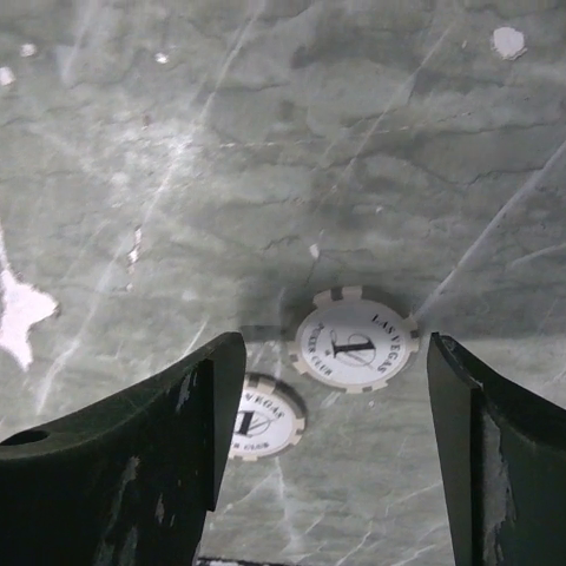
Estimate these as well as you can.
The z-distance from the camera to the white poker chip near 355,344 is 6.2 in.
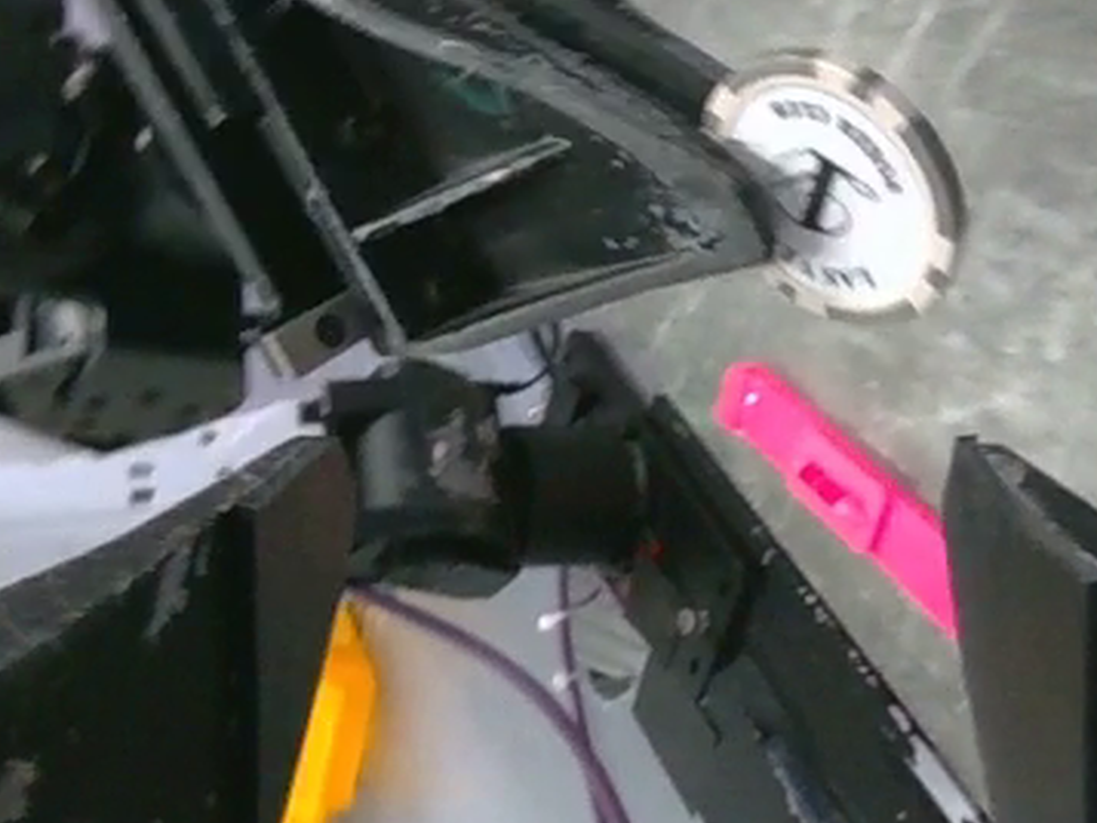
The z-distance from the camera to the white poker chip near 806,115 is 6.7 in.
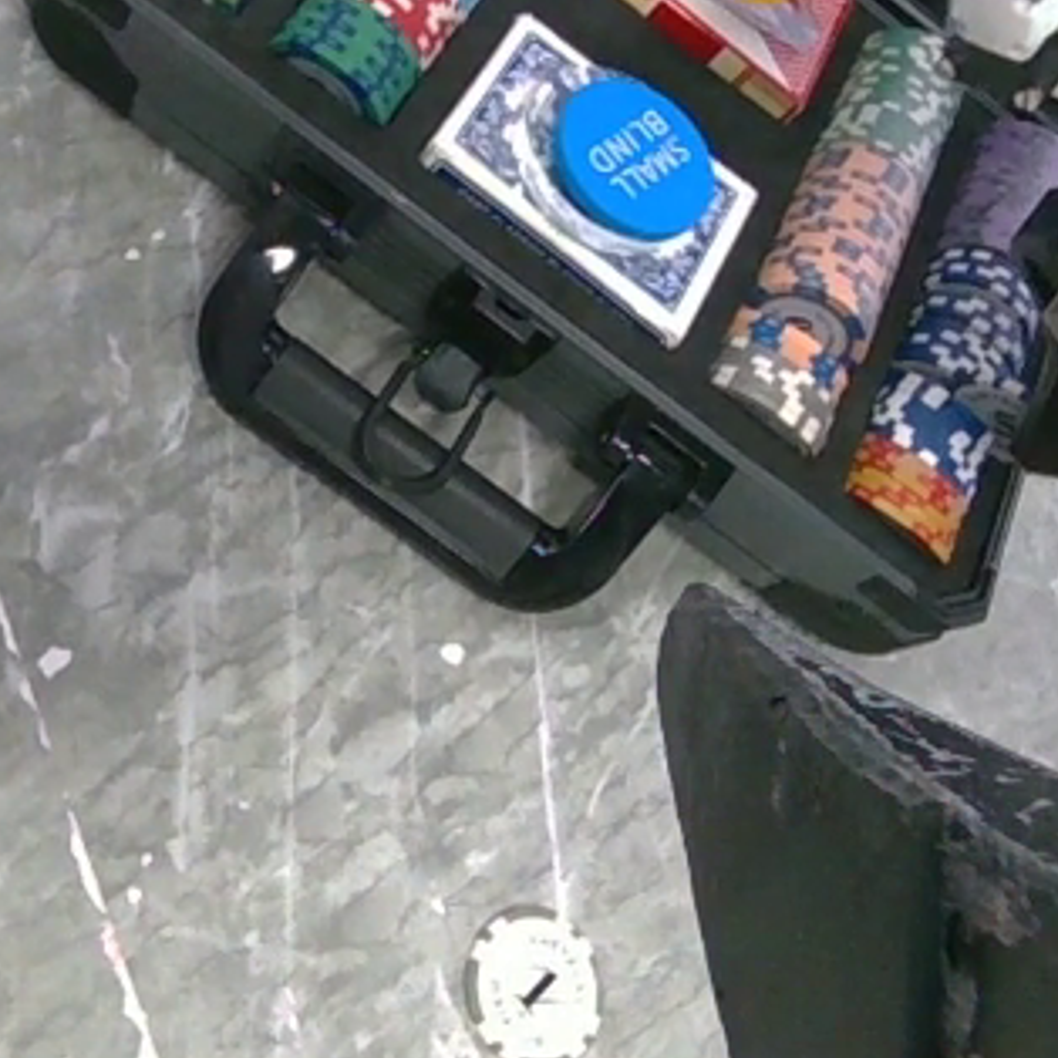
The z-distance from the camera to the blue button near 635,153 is 16.0 in.
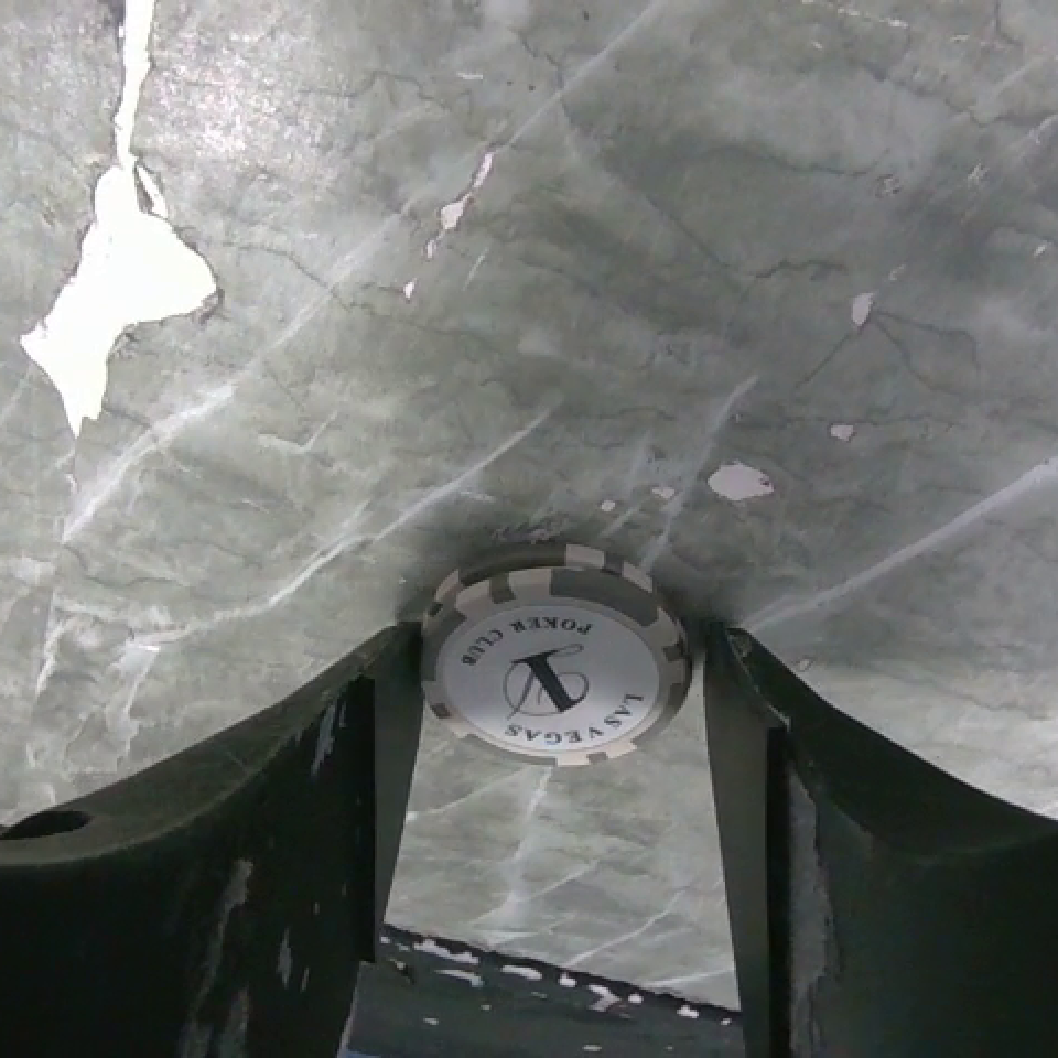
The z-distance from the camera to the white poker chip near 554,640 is 5.5 in.
